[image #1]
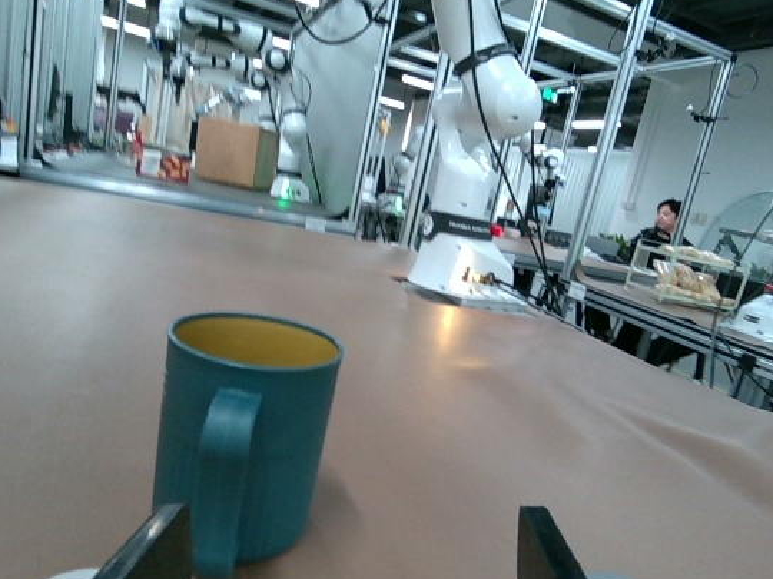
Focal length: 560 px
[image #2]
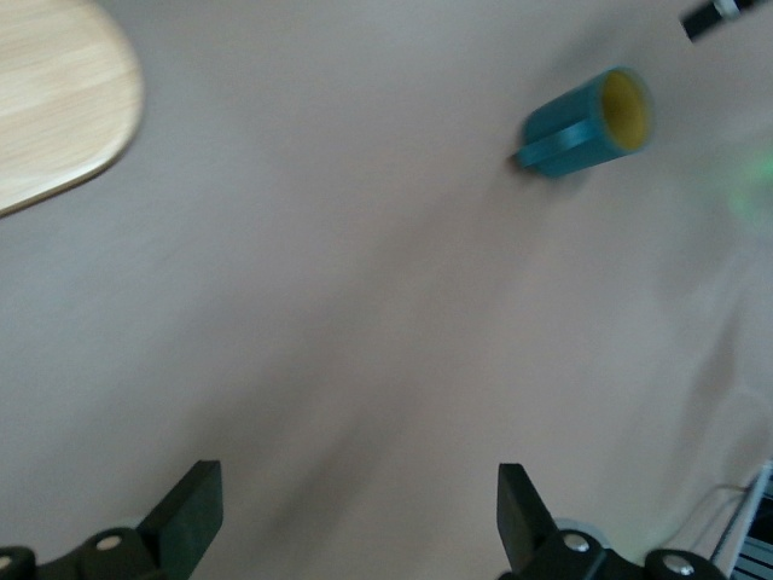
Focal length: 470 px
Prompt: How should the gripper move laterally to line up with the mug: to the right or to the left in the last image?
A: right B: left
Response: A: right

